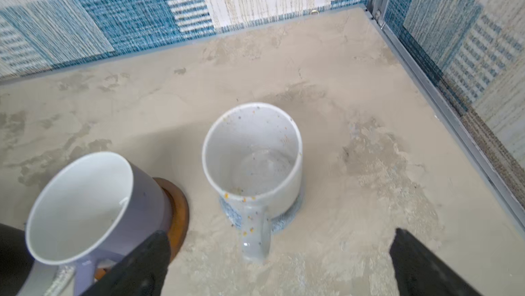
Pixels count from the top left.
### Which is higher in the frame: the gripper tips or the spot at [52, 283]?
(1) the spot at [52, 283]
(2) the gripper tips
(2) the gripper tips

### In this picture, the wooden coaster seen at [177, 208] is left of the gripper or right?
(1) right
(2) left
(2) left

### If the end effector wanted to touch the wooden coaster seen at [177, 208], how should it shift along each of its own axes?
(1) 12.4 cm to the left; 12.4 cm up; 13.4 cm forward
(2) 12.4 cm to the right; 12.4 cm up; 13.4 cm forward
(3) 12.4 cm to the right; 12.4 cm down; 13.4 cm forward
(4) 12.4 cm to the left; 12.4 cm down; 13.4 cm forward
(4) 12.4 cm to the left; 12.4 cm down; 13.4 cm forward

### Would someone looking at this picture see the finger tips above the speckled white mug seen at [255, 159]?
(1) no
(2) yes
(1) no

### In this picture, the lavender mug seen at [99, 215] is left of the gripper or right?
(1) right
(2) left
(2) left

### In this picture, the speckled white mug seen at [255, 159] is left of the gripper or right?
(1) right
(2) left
(2) left

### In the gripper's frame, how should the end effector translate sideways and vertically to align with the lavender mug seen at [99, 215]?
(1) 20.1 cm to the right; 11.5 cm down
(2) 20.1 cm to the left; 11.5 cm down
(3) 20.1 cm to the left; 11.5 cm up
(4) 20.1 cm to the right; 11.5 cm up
(2) 20.1 cm to the left; 11.5 cm down

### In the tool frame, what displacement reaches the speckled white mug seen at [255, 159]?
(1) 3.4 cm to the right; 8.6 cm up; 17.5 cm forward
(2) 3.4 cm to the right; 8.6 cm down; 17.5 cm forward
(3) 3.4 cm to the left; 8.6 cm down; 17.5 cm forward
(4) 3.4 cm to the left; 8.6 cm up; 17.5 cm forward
(3) 3.4 cm to the left; 8.6 cm down; 17.5 cm forward

